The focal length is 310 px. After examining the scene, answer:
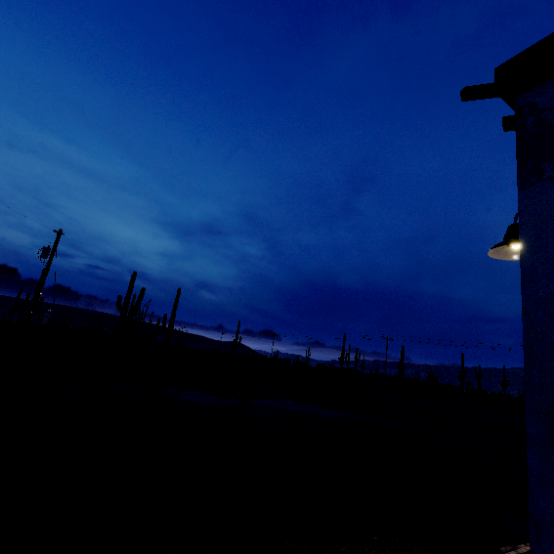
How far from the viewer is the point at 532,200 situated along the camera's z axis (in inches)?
76.8

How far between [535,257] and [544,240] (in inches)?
4.1

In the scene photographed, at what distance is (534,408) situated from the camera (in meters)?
1.70

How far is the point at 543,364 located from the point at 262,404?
16.2 metres

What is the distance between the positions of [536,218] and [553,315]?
0.59 meters

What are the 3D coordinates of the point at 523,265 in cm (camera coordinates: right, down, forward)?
(147, -7, 191)

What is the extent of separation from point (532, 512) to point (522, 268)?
1.28m

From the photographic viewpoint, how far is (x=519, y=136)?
2.11 meters

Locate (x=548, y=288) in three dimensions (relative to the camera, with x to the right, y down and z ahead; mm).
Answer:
(1507, 65, 1777)

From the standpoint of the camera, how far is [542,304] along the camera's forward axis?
1.78 m

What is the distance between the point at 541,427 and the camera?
5.44 feet

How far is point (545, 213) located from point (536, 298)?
52cm

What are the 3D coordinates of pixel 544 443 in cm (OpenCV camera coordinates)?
(136, 85, 163)

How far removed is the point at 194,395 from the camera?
52.5 ft

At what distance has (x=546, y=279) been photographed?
1.79 meters

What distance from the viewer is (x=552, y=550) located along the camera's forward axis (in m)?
1.52

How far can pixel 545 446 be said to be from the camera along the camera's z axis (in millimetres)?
1628
